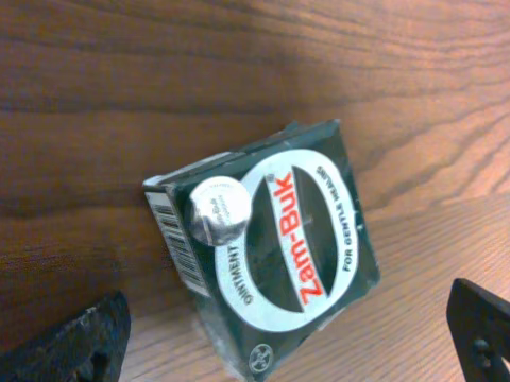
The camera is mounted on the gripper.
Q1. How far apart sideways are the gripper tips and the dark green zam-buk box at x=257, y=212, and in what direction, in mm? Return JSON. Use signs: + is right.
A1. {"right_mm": -5}

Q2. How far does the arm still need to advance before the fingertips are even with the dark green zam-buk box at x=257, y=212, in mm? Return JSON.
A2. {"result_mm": 14}

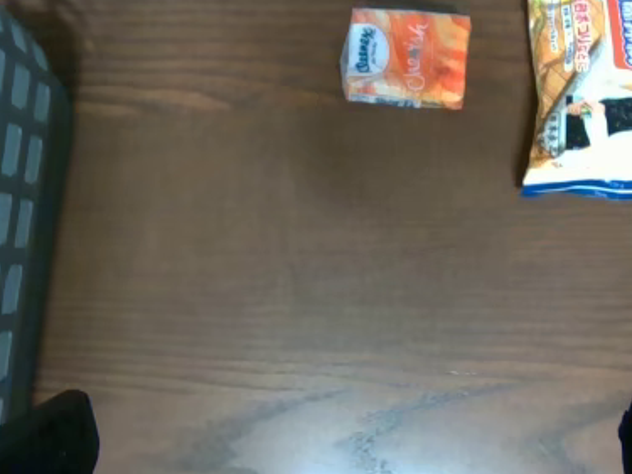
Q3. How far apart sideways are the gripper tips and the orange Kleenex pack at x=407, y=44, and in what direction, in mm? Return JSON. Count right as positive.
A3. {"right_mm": 32}

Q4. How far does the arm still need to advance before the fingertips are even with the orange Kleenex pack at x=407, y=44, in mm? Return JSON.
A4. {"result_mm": 269}

